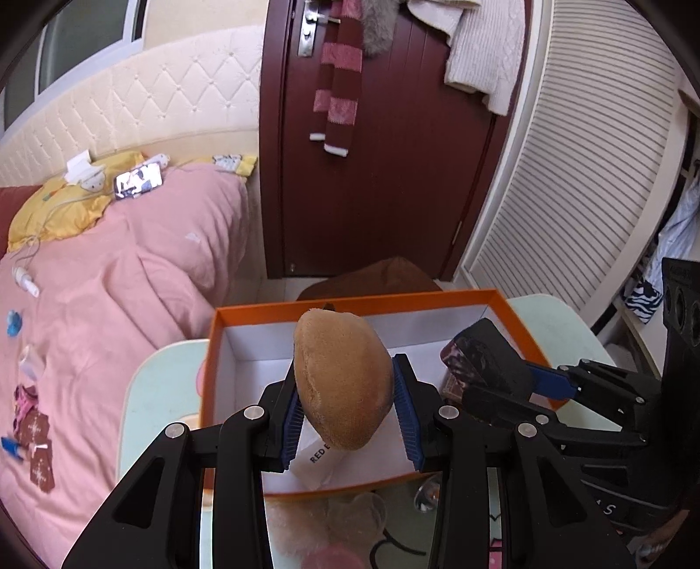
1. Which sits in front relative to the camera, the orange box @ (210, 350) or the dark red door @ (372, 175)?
orange box
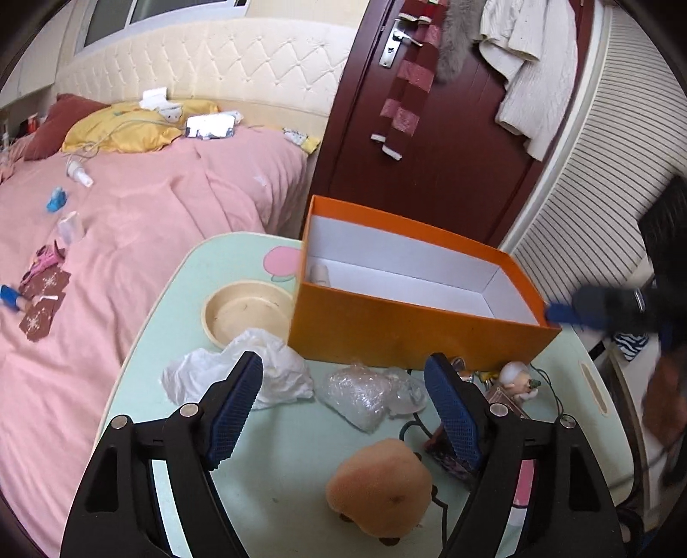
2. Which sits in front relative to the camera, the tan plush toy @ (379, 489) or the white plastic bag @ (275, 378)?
tan plush toy
